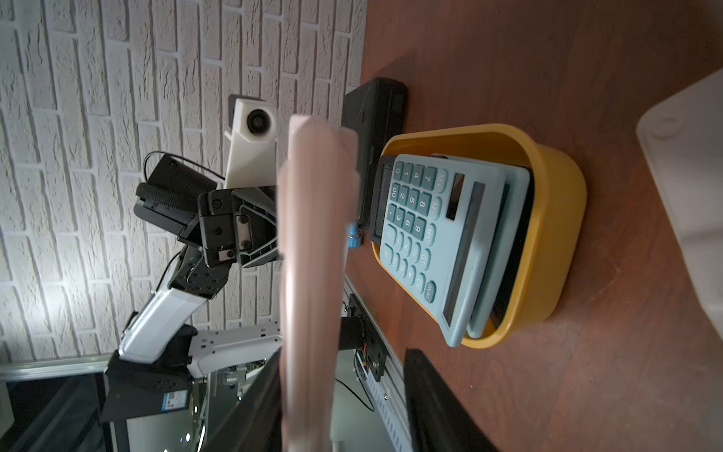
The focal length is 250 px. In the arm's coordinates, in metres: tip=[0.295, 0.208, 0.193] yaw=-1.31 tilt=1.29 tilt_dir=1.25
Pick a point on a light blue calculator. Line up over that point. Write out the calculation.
Light blue calculator: at (445, 195)
Going straight down, the gripper lands at: (640, 323)
Error right in the picture ≈ -0.067 m
Error up in the picture ≈ 0.080 m
Picture right, in the arm's axes = (cos(yaw), sin(yaw)) = (cos(-1.31), sin(-1.31)) = (0.258, -0.966)
Picture up, in the arm's axes = (-sin(yaw), cos(yaw)) = (0.966, 0.258)
Move = error right × picture right + error up × picture up = -0.067 × (0.258, -0.966) + 0.080 × (0.966, 0.258) = (0.060, 0.085) m
Goal = tip + move = (0.295, 0.208) + (0.060, 0.085) = (0.355, 0.293) m
Length of the move = √(0.060² + 0.085²) = 0.104 m
Lined up before moving (within 0.02 m)? 0.104 ≥ 0.02, so no
